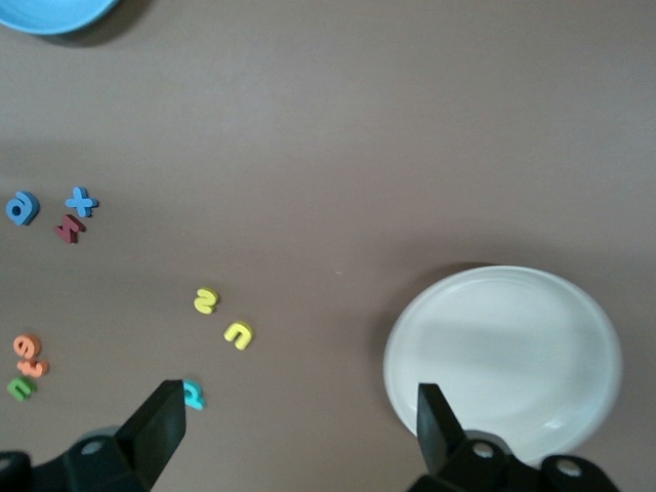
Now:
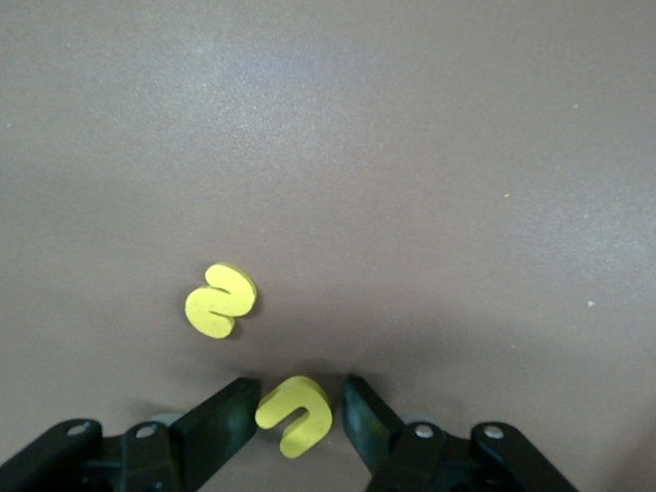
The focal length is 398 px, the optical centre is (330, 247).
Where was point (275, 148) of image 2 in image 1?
[207, 243]
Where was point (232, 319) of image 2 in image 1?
[211, 306]
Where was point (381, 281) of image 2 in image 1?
[258, 281]
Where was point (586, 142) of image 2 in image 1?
[319, 210]
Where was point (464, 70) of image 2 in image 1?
[264, 196]
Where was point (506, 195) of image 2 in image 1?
[294, 238]
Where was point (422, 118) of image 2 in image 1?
[254, 218]
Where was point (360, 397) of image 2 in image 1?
on the gripper
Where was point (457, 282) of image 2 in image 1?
[286, 275]
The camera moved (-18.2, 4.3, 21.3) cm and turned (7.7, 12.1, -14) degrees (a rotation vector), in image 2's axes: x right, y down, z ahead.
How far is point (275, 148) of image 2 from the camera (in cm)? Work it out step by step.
Same point in image 1: (207, 243)
Lens distortion: small
Without the rotation = (207, 243) rotated by (-7.7, -12.1, 14) degrees = (106, 255)
Parallax in x = 106 - 275 = -169 px
Pixels from centre = 106 - 330 = -224 px
Depth = (focal length * move right - pixels from centre * move ahead) / parallax = (398 * (-18.2) - (-224) * 21.3) / (-169) = (-7243.6 - (-4771.2)) / (-169) = -2472.4 / (-169) = 14.6 cm
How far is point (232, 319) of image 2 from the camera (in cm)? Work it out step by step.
Same point in image 1: (211, 306)
Lens distortion: small
Without the rotation = (211, 306) rotated by (-7.7, -12.1, 14) degrees = (88, 324)
Parallax in x = 88 - 232 = -144 px
Pixels from centre = 88 - 330 = -242 px
Depth = (focal length * move right - pixels from centre * move ahead) / parallax = (398 * (-18.2) - (-242) * 21.3) / (-144) = (-7243.6 - (-5154.6)) / (-144) = -2089 / (-144) = 14.5 cm
